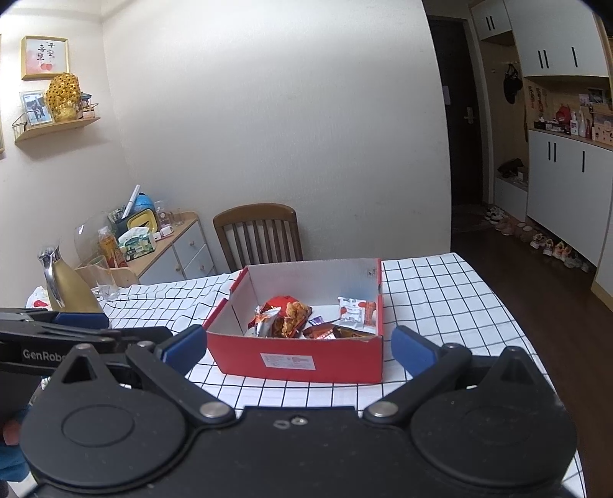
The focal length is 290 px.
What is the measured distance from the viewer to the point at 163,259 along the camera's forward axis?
3.436 ft

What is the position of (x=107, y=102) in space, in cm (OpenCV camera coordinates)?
(-100.2, -82.7, 105.8)

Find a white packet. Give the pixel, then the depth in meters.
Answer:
[354,310], 0.458 meters

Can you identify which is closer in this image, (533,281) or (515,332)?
(515,332)

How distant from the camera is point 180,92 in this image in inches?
42.74

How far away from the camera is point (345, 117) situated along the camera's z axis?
1.13 metres

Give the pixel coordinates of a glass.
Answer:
(102, 277)

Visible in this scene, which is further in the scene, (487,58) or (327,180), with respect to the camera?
(487,58)

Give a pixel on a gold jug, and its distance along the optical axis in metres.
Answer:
(67,284), 0.530 metres

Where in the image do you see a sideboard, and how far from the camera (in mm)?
(168, 245), 1095 mm

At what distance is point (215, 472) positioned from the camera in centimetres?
3.8

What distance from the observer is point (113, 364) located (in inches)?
2.90

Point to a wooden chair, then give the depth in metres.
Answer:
[258,233], 1.399 metres

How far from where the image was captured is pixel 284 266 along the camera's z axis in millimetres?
576

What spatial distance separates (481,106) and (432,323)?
2.93m

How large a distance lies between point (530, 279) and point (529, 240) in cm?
56.5

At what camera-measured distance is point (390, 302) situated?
0.56m

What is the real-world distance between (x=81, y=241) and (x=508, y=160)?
3455mm

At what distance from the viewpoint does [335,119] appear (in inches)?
44.69

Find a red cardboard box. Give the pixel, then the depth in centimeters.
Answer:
(268,356), 40.7 centimeters

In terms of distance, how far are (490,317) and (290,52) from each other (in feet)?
3.99

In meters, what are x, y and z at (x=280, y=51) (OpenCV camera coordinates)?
(-0.088, -0.913, 0.991)

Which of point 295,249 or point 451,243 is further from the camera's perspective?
point 451,243
